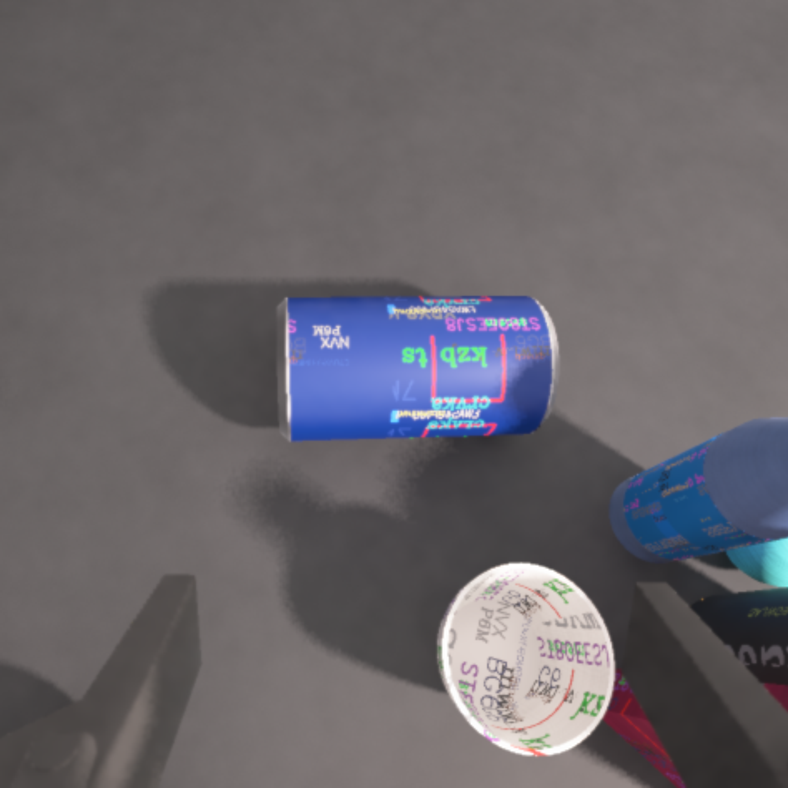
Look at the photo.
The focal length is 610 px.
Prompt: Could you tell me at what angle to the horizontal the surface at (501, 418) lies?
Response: roughly 70°

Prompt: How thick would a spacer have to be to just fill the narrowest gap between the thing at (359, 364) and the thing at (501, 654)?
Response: roughly 2.5 inches

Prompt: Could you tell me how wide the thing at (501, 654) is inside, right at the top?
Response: roughly 2.4 inches

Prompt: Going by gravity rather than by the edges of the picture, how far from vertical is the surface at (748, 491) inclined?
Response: roughly 19°

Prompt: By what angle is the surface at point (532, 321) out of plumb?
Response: roughly 78°

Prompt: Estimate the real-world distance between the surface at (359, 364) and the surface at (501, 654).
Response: roughly 5.6 inches

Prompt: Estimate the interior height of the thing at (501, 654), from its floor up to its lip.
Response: roughly 1.9 inches

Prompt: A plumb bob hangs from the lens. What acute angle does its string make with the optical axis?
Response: roughly 23°

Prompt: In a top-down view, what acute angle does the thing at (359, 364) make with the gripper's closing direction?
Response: roughly 4°

